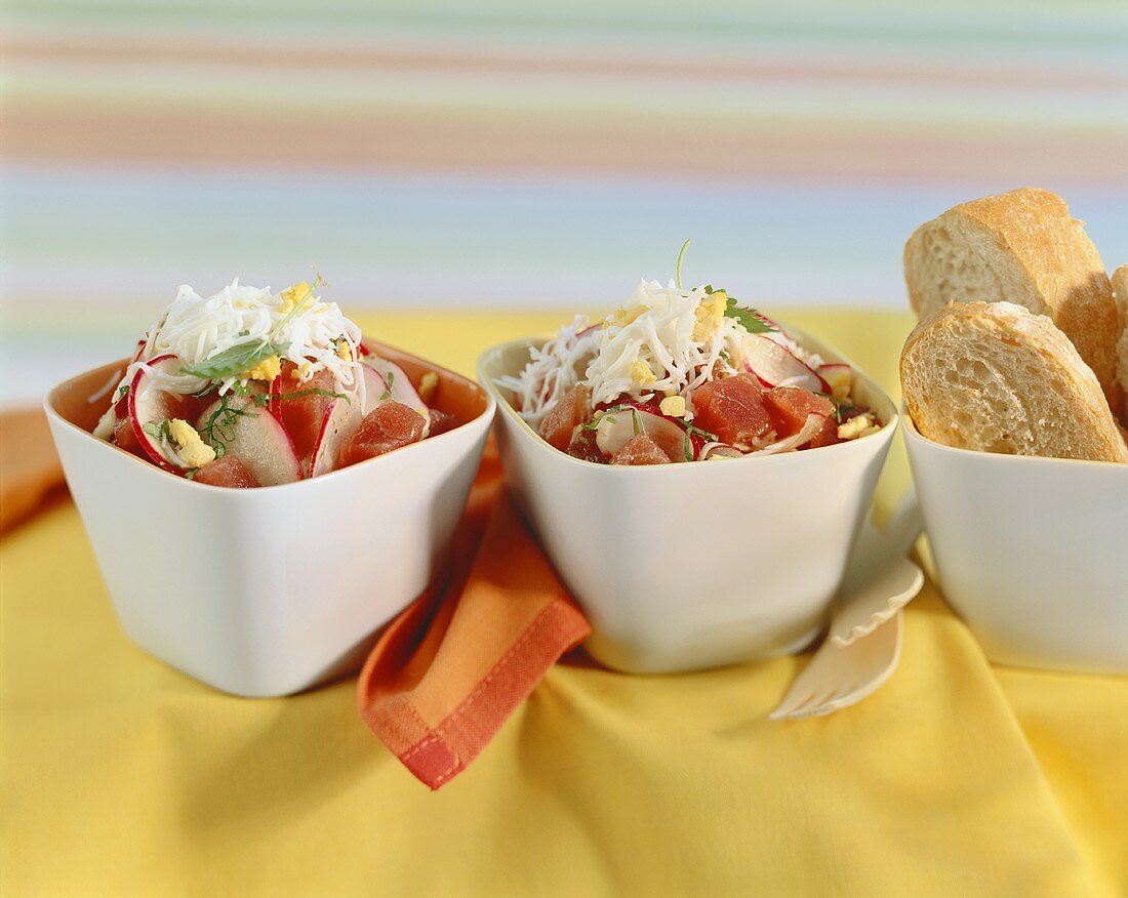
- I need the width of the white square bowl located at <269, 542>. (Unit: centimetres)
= 9.3
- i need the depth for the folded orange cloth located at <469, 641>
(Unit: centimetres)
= 46.4
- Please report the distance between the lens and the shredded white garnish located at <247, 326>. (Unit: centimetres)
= 46.8
